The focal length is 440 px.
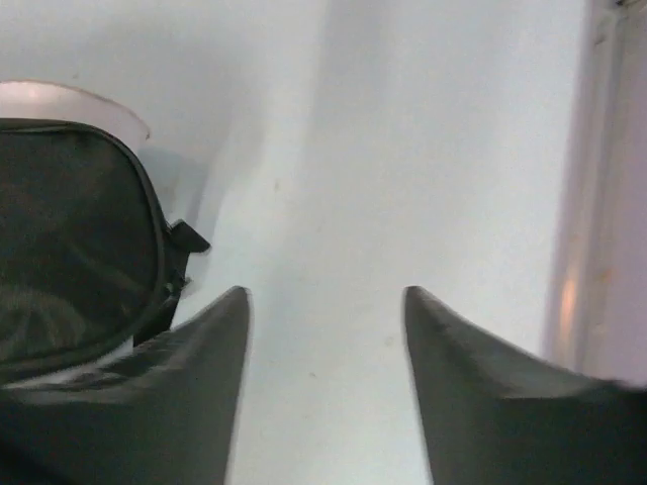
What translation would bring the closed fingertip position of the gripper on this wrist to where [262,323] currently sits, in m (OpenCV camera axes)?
(-0.037, 0.030, 0.109)

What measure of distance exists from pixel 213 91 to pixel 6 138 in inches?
5.00

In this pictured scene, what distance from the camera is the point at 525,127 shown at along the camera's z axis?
31.2 centimetres

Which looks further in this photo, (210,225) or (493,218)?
(493,218)

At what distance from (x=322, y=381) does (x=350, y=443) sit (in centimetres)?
4.0

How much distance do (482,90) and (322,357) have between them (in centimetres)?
21.7

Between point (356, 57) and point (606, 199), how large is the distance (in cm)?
22.4

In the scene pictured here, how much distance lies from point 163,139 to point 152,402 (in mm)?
222

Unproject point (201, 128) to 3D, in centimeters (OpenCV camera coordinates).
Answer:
(-7.5, -7.0, 26.7)

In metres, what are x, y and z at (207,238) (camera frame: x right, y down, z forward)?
(-0.069, -0.002, 0.259)

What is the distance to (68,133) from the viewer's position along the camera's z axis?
17.8 cm

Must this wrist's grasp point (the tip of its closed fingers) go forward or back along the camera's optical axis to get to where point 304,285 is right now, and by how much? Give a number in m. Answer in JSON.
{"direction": "forward", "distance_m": 0.117}

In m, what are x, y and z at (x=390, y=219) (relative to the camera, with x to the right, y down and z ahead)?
(0.044, -0.015, 0.283)

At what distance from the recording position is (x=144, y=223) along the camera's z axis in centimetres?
17.5

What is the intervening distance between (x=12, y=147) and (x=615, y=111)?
413 mm

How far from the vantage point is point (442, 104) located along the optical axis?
301 mm

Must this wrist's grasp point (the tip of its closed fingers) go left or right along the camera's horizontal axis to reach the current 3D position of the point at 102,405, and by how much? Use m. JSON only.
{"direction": "left", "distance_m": 0.028}

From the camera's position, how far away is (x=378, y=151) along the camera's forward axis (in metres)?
0.287

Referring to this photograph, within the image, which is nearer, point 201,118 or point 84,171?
point 84,171

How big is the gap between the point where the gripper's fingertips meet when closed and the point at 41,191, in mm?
118

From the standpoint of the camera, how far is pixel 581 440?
49 millimetres

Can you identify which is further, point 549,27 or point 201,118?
point 549,27

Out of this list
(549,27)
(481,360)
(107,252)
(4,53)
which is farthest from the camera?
(549,27)

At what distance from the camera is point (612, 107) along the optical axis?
354 mm

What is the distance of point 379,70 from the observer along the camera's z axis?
0.295 metres

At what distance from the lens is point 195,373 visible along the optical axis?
0.293ft

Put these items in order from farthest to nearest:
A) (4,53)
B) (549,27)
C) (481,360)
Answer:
1. (549,27)
2. (4,53)
3. (481,360)
